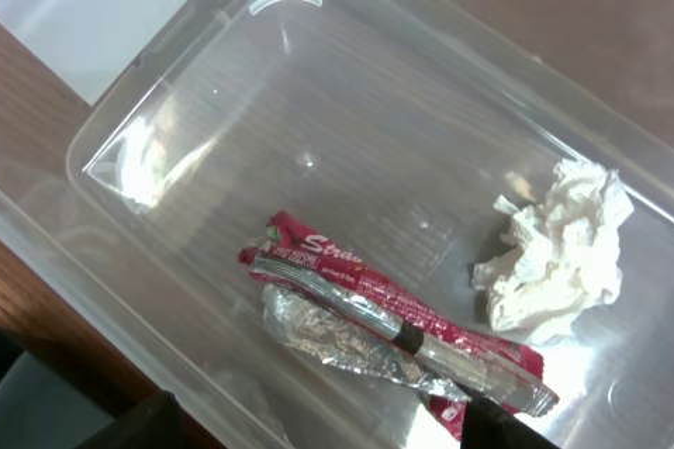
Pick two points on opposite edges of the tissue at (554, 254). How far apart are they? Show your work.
Physical size ~ 7.5 cm
Edges: (528, 339), (584, 160)
Size in the image = sqrt((584 - 528)**2 + (339 - 160)**2) = 188 px
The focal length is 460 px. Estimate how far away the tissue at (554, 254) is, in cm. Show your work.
Distance = focal length * physical size / size in the image = 460 * 7.5 / 188 = 18.4 cm
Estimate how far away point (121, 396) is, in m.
0.214
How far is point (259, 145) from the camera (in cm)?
23.0
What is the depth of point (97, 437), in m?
0.072
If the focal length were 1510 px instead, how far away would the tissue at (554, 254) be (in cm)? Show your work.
Distance = focal length * physical size / size in the image = 1510 * 7.5 / 188 = 60.2 cm
